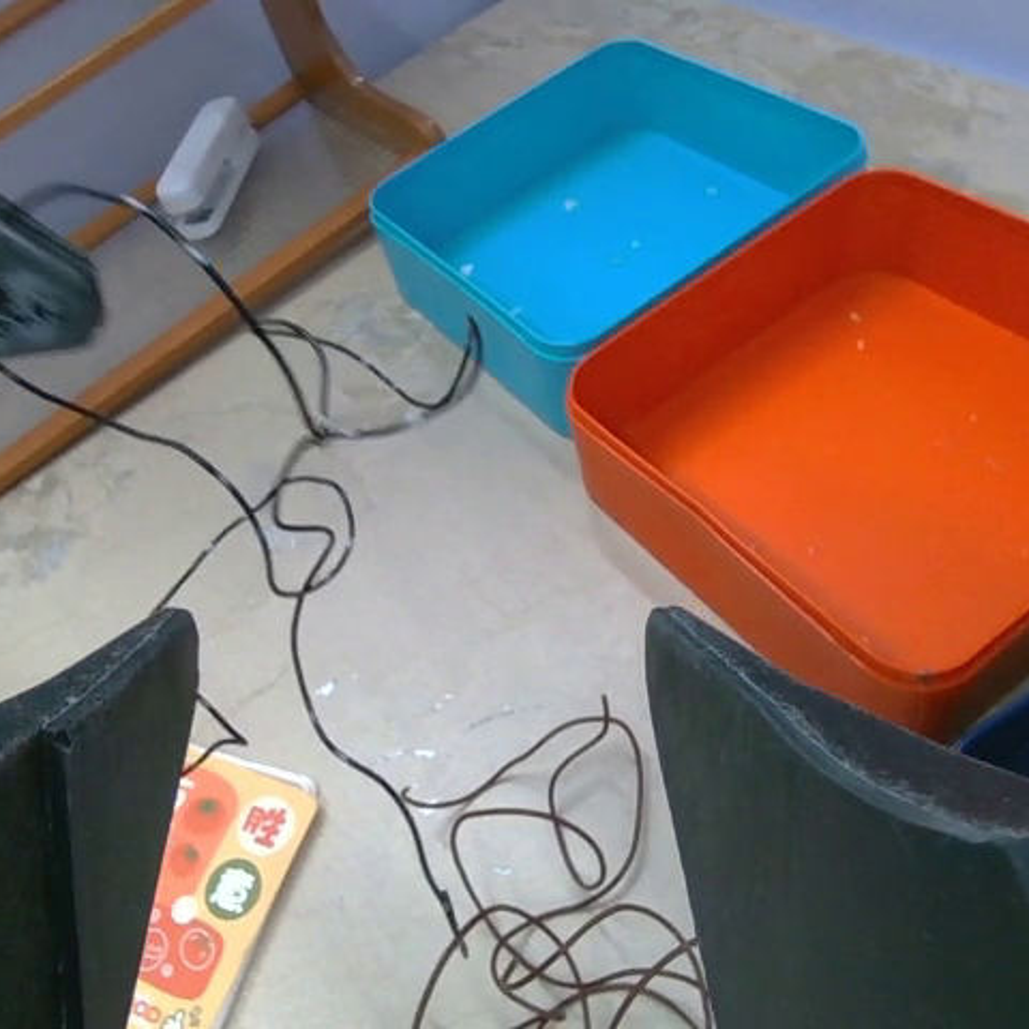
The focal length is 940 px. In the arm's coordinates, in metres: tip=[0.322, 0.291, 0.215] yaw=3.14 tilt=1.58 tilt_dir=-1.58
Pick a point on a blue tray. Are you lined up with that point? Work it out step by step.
Blue tray: pixel (547, 224)
Going straight down, the gripper lands at: (609, 957)
Error right in the image ≈ 0.015 m (measured in the arm's xy plane; from this camera angle, the point appears left of the landing spot)
Error up in the image ≈ 0.385 m
Image right, in the arm's axes = (cos(yaw), sin(yaw)) = (cos(3.14), sin(3.14)) = (-1.000, 0.002)
Image up, in the arm's axes = (-sin(yaw), cos(yaw)) = (-0.002, -1.000)
Move = error right × image right + error up × image up = 0.015 × (-1.000, 0.002) + 0.385 × (-0.002, -1.000) = (-0.016, -0.385) m
Goal = tip + move = (0.322, 0.291) + (-0.016, -0.385) = (0.306, -0.094) m
Length of the move = √((-0.016)² + (-0.385)²) = 0.385 m
Lined up (within 0.02 m)? 0.385 ≥ 0.02, so no
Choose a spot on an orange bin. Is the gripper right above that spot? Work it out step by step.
Orange bin: pixel (925, 423)
Going straight down, the gripper lands at: (609, 957)
Error right in the image ≈ 0.156 m
Error up in the image ≈ 0.193 m
Image right, in the arm's axes = (cos(yaw), sin(yaw)) = (cos(3.14), sin(3.14)) = (-1.000, 0.002)
Image up, in the arm's axes = (-sin(yaw), cos(yaw)) = (-0.002, -1.000)
Move = error right × image right + error up × image up = 0.156 × (-1.000, 0.002) + 0.193 × (-0.002, -1.000) = (-0.156, -0.193) m
Goal = tip + move = (0.322, 0.291) + (-0.156, -0.193) = (0.166, 0.098) m
Length of the move = √((-0.156)² + (-0.193)²) = 0.248 m
Lined up (within 0.02 m)? 0.248 ≥ 0.02, so no
